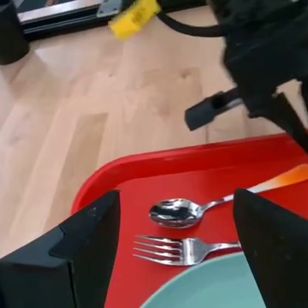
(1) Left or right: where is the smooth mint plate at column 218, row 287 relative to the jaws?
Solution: right
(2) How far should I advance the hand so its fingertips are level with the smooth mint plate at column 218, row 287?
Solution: 7.4 cm
